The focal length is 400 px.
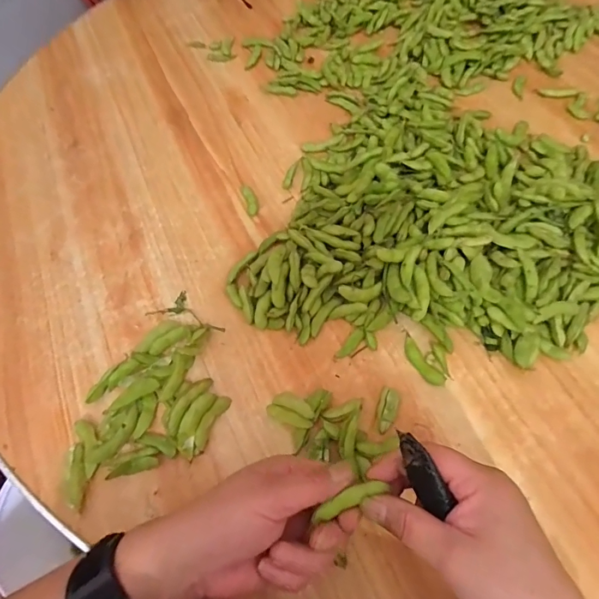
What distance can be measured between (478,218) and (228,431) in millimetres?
324

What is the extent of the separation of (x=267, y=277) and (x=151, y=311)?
0.131 m

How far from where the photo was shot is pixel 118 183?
0.518m

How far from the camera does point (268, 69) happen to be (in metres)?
0.614

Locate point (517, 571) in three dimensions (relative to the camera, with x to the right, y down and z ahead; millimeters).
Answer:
(110, 137, 201)

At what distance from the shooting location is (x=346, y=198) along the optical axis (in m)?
0.434

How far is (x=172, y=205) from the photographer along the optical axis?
494 mm

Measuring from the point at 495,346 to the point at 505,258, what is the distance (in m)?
0.086

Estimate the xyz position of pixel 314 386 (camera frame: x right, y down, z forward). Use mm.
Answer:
(14, 82, 376)

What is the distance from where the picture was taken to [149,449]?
0.349 meters

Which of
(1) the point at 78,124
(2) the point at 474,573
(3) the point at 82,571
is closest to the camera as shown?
(2) the point at 474,573

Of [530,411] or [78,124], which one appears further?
[78,124]

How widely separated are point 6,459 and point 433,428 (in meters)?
0.385

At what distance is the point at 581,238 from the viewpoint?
16.38 inches

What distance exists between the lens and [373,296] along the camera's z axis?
15.71 inches

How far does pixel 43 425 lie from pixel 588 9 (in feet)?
3.136

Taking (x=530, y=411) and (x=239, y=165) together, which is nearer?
(x=530, y=411)

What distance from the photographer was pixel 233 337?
406 mm

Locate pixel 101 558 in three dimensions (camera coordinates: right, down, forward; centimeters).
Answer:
(-12.3, 16.1, 24.7)

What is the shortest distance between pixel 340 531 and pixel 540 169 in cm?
43.0

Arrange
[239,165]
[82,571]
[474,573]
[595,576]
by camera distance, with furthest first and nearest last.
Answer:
[239,165], [595,576], [82,571], [474,573]

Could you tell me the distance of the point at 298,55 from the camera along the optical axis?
2.053 feet

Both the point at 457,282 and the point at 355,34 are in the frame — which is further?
the point at 355,34
